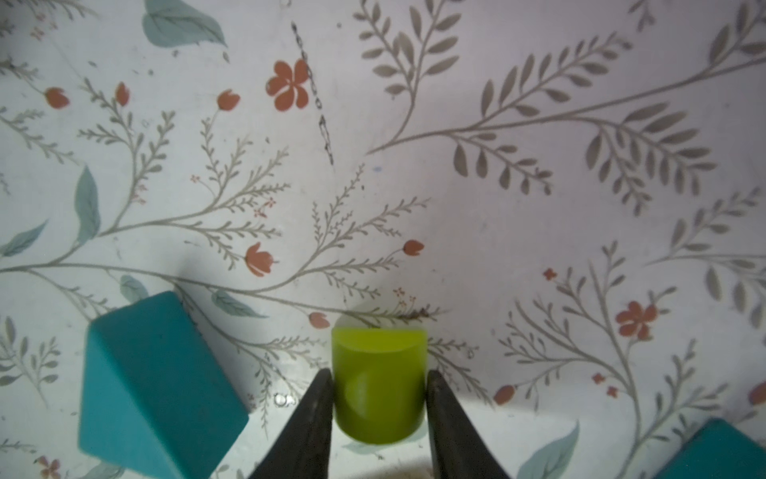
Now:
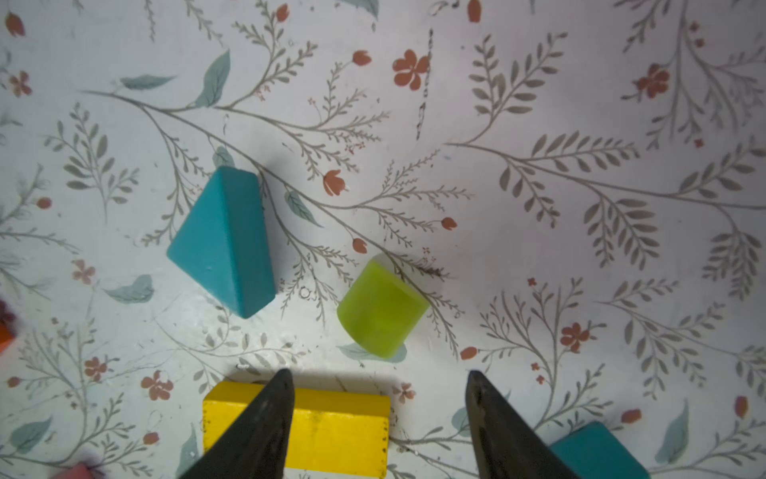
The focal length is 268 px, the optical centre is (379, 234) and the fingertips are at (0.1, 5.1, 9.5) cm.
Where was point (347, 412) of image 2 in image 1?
out of view
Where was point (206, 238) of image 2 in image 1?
[113, 411]
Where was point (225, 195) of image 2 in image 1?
[114, 349]
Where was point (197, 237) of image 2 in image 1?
[103, 413]
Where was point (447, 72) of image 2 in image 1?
[334, 65]
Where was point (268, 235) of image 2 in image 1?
[213, 351]
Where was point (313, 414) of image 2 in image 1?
out of view
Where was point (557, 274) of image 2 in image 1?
[579, 250]
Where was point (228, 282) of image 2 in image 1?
[160, 455]
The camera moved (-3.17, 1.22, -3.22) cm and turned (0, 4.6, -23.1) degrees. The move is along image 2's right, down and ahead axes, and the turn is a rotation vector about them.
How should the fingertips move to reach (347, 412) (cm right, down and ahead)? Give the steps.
Match in image 1: out of view, so can't triangulate
Estimated depth ≈ 12.5 cm
Right of the camera ≈ -1.5 cm
Down from the camera ≈ 7.7 cm
From the fingertips = (right, down, depth) − fingertips = (-1.5, 7.7, 12.5) − (0.1, 5.1, 9.5) = (-1.6, 2.6, 3.0) cm
Between the fingers? no
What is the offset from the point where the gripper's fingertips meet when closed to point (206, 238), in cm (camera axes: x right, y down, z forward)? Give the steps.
Match in image 1: (113, 411)
Lens distortion: small
With the camera's turn undone = (113, 411) rotated by (0, -4.6, 23.1) degrees = (11, 294)
Disparity in x = 11 − 206 = -195 px
Pixels from centre = 11 − 379 = -368 px
Depth = (focal length × move right − pixels from centre × move ahead) ÷ disparity = (268 × (-3.17) − (-368) × (-3.22)) ÷ (-195) = (-849.56 − 1184.96) ÷ (-195) = -2034.52 ÷ (-195) = 10.4 cm
Right of the camera = (x − centre x) × depth ÷ focal length = (206 − 379) × 10.4 ÷ 268 = -6.7 cm
Down from the camera = (y − centre y) × depth ÷ focal length = (238 − 234) × 10.4 ÷ 268 = 0.2 cm
From the fingertips = (right, down, depth) − fingertips = (-6.7, 0.2, 10.4) − (0.1, 5.1, 9.5) = (-6.8, -4.9, 0.9) cm
Between the fingers? no
